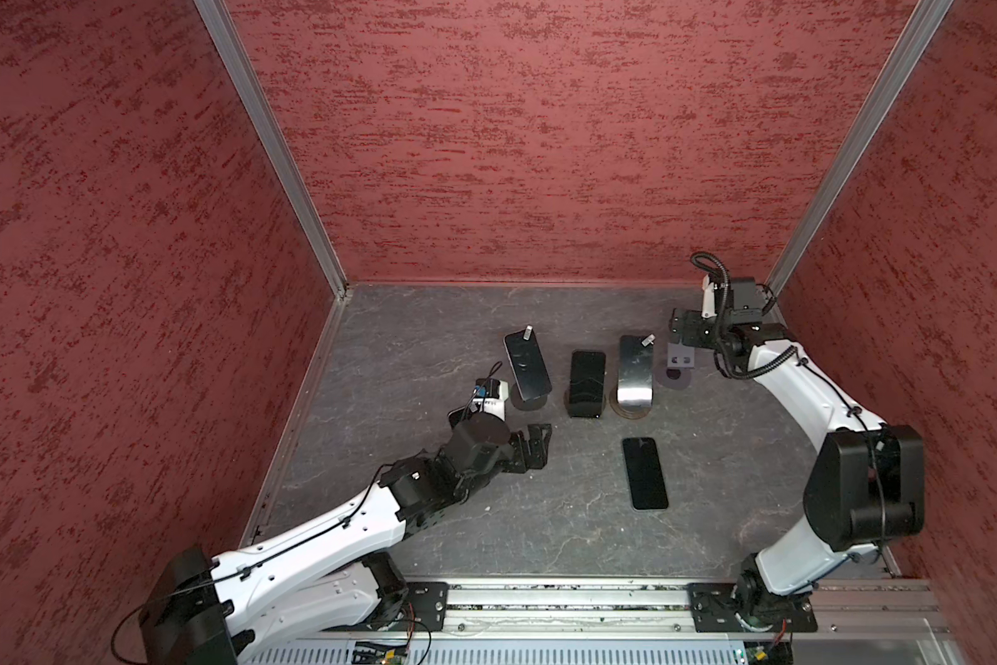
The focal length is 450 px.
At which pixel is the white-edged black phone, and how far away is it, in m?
(649, 491), 0.873 m
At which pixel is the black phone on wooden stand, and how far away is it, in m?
(587, 376), 0.944 m
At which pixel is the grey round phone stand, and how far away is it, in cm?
(517, 399), 95.3 cm
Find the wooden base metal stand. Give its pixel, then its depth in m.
(633, 409), 0.986 m
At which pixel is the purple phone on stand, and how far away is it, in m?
(526, 358), 0.962 m
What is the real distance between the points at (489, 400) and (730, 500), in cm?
53.9
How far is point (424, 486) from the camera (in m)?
0.56
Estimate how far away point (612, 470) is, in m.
0.91
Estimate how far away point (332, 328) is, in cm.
119.4
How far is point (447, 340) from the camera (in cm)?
112.3
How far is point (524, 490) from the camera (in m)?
0.88
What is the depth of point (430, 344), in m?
1.11
